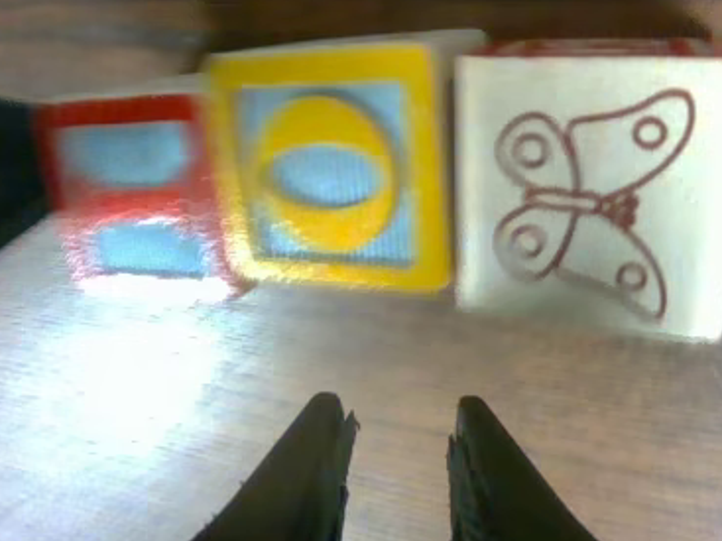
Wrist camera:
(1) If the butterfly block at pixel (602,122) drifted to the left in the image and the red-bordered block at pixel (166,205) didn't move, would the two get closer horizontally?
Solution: yes
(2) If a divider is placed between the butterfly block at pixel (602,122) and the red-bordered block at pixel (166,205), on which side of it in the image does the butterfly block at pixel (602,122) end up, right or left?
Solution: right
